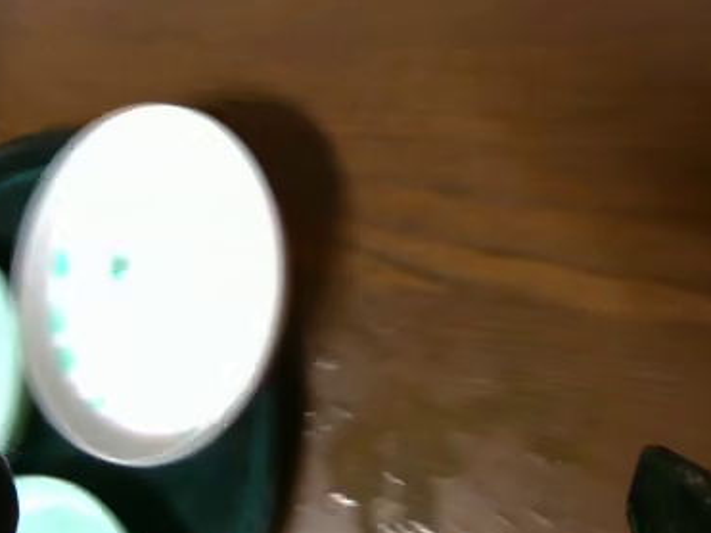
From this vantage point, how far off is the spot at pixel (x=409, y=392) in inches?
About 11.6 in.
Checking: how far is the spot at pixel (x=708, y=461) from my camera right now in inches?
About 10.0 in.
Which one's nearer, the spot at pixel (x=656, y=66) or the spot at pixel (x=388, y=8)?
The spot at pixel (x=656, y=66).
Distance of the spot at pixel (x=547, y=328) from the lens in inches?
About 11.2 in.
what's the real distance the spot at pixel (x=388, y=8) to the spot at pixel (x=708, y=461)
(Unit: inches)
About 10.6 in.
Depth reading at the spot at pixel (x=397, y=39) in inches?
About 13.5 in.
